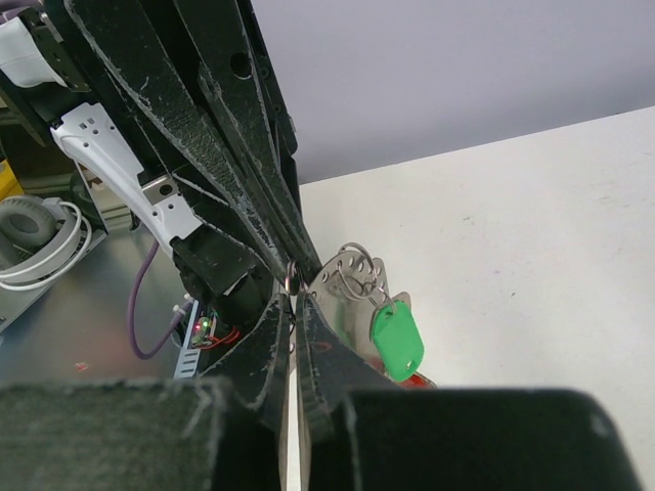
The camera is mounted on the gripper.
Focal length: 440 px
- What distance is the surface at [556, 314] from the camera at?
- about 18.1 inches
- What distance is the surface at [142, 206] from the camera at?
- about 18.4 inches
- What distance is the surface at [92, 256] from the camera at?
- about 29.7 inches
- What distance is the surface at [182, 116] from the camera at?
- about 6.1 inches
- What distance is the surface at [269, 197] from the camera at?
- about 6.3 inches
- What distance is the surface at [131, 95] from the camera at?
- about 5.9 inches
